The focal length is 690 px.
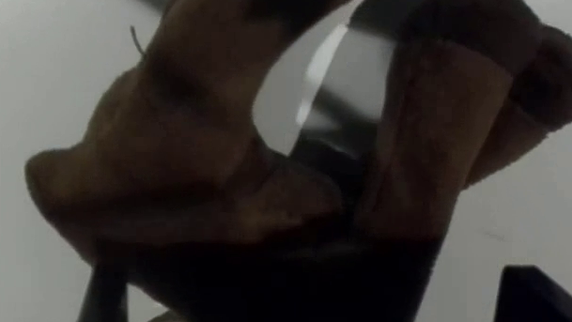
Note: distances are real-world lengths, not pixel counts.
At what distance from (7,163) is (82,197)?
6.0cm

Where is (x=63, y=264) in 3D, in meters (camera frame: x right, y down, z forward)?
(-0.074, 0.034, 0.220)

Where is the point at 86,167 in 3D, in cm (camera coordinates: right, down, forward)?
(-4.7, 0.1, 15.9)

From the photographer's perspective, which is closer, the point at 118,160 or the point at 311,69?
the point at 118,160

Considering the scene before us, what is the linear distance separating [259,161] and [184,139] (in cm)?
2.0

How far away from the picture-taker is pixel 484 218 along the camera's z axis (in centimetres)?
22.9

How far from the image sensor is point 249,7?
143 millimetres

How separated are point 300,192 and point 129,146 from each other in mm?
42

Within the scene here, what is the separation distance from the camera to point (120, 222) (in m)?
0.16

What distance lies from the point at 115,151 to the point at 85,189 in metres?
0.01

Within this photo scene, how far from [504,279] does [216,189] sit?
6.8 centimetres

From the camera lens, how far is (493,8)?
16.1cm

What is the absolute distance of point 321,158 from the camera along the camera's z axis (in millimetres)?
213

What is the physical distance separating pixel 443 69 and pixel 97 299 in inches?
3.54

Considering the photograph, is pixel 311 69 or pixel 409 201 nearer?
pixel 409 201

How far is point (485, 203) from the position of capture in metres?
0.23

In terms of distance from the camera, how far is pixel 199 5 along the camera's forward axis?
5.67 inches

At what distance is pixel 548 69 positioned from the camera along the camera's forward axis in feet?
0.56

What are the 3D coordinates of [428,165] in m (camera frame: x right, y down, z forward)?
(0.032, 0.001, 0.163)

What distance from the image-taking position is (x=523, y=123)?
0.571ft
